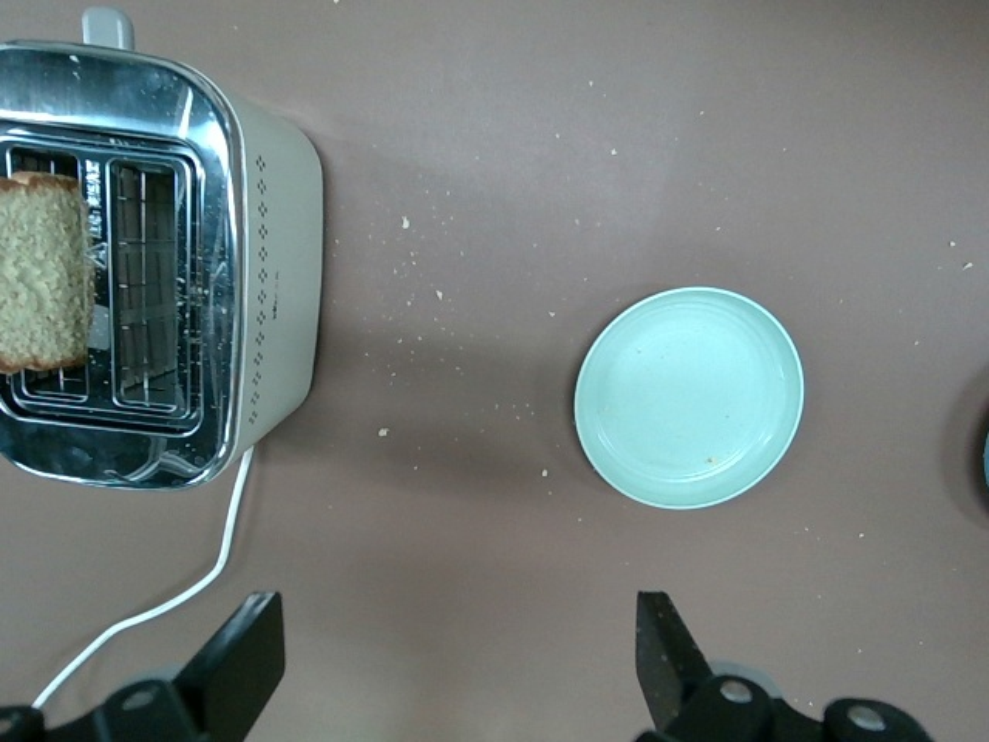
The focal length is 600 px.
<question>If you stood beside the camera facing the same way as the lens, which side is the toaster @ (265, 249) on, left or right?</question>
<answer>Left</answer>
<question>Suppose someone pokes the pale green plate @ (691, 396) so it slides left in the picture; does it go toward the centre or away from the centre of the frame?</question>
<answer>Toward the centre</answer>
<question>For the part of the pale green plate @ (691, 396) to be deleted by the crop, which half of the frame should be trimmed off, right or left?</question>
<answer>Right</answer>
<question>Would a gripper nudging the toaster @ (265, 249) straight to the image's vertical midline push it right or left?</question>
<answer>Right</answer>
